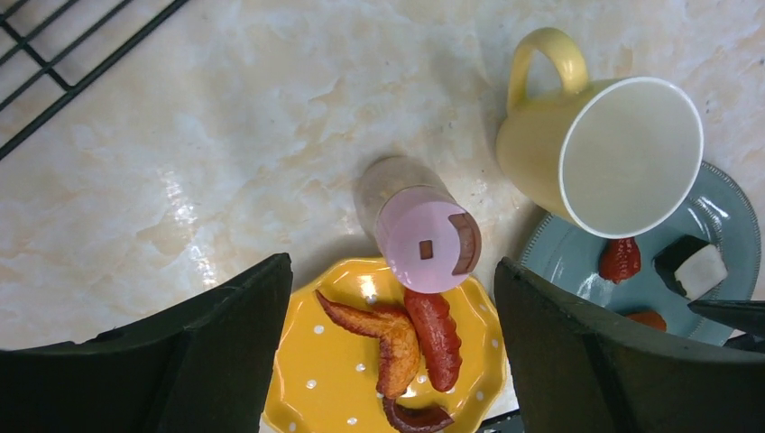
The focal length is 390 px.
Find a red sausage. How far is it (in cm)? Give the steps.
Position in the image: (439, 340)
Edge pixels: (421, 341), (456, 330)
Span in the image = sqrt((456 - 421)^2 + (341 - 330)^2) = 37 px
Physical span ≈ 2.7 cm
Depth = focal length * physical span / span in the image = 390 * 2.7 / 37 = 28.5 cm
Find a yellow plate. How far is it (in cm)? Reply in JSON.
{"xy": [322, 400], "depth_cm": 31.2}
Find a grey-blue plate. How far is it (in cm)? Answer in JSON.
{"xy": [715, 216], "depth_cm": 31.3}
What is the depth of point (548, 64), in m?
0.28
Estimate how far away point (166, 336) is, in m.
0.07
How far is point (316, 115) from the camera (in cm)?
26.3
